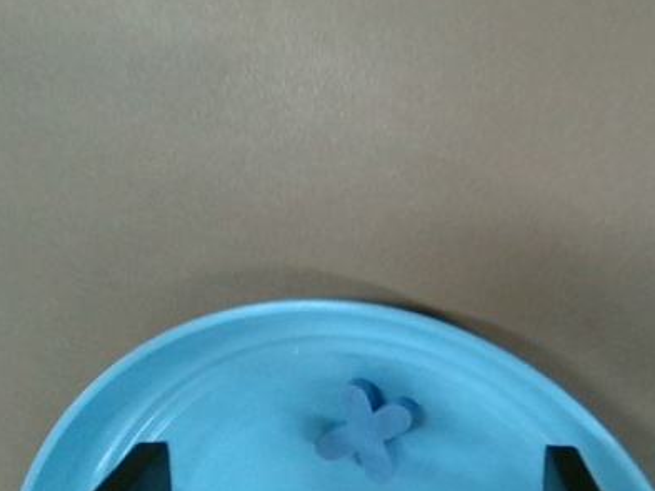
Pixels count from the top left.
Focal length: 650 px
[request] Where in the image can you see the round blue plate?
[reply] <277, 350>
